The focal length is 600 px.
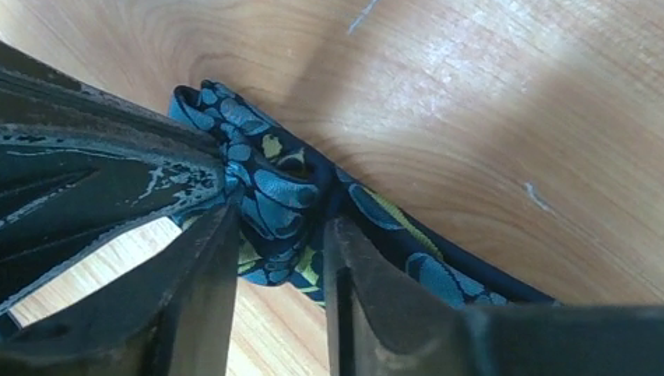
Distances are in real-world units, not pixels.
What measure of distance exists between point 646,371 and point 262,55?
0.437ft

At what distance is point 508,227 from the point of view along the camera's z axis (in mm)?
135

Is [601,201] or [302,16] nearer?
[601,201]

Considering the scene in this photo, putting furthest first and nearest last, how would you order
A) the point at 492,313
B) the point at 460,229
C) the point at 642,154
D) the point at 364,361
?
the point at 460,229
the point at 642,154
the point at 364,361
the point at 492,313

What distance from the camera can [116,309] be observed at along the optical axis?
0.082 m

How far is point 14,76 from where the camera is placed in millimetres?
113

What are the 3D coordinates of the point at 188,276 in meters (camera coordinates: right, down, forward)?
(-0.024, 0.014, 0.098)

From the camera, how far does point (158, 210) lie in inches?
5.83

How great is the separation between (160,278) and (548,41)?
0.086 metres

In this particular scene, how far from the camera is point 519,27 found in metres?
0.120

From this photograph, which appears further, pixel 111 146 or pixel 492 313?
pixel 111 146

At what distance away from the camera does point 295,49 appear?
14.8 cm

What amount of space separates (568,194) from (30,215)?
4.53 inches

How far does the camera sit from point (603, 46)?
11.4cm

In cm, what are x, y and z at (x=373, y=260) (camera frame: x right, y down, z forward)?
(0.7, 1.2, 10.5)

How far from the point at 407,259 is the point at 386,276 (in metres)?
0.037

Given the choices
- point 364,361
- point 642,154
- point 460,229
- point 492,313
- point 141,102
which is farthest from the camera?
point 141,102

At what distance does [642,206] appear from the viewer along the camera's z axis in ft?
0.393

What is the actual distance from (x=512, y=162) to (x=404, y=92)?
0.093 feet

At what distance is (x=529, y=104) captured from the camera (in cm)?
12.4

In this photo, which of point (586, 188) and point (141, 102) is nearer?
point (586, 188)

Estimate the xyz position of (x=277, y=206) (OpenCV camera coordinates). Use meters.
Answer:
(-0.013, 0.004, 0.142)
